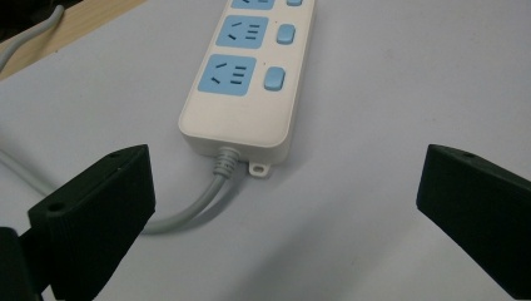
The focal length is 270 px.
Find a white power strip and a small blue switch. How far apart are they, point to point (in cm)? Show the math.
White power strip: at (241, 107), depth ~ 17.1 cm
Small blue switch: at (273, 84), depth ~ 17.5 cm
Offset in the image plane ~ 2.6 cm
Depth offset = 17.5 - 17.1 = 0.4 cm
Distance = sqrt(offset in the image plane**2 + depth offset**2) = sqrt(2.6**2 + 0.4**2) = 2.6 cm
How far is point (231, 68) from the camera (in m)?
0.186
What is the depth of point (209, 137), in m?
0.164
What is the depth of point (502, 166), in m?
0.168
